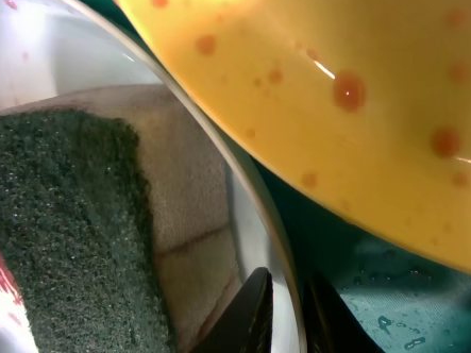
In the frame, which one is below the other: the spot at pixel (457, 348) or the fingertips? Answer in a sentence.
In the frame, the spot at pixel (457, 348) is below the fingertips.
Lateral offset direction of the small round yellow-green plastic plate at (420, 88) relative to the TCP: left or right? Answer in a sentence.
For alignment with the small round yellow-green plastic plate at (420, 88), the direction of travel is right.
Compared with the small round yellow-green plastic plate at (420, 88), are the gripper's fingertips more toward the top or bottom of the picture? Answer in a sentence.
The gripper's fingertips are closer to the bottom edge than the small round yellow-green plastic plate at (420, 88).
